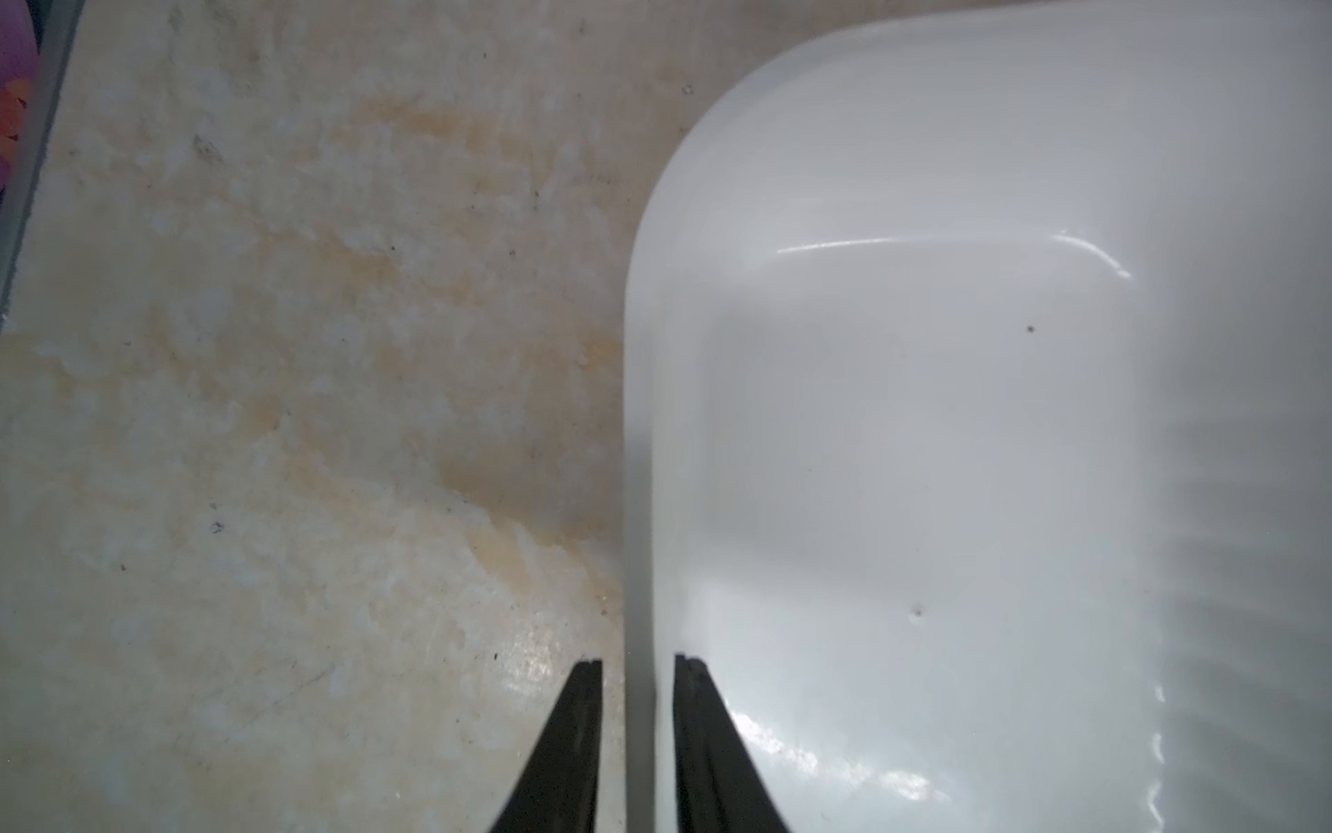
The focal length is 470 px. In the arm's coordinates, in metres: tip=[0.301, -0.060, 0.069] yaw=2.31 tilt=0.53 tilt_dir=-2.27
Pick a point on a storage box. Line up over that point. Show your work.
Storage box: pixel (936, 434)
Spot straight below the gripper: (661, 604)
Offset right in the image ≈ 0.079 m
Offset up in the image ≈ 0.048 m
Image right, in the arm's axes = (cos(yaw), sin(yaw)) = (cos(2.31), sin(2.31)) = (-0.674, 0.739)
Image up, in the arm's axes = (-sin(yaw), cos(yaw)) = (-0.739, -0.674)
Move = offset right × image right + offset up × image up = 0.079 × (-0.674, 0.739) + 0.048 × (-0.739, -0.674) = (-0.089, 0.026) m
New position = tip + move = (0.301, -0.060) + (-0.089, 0.026) = (0.212, -0.034) m
Distance to move = √((-0.089)² + 0.026²) = 0.093 m
Lined up to begin with (within 0.02 m)? 0.093 ≥ 0.02, so no
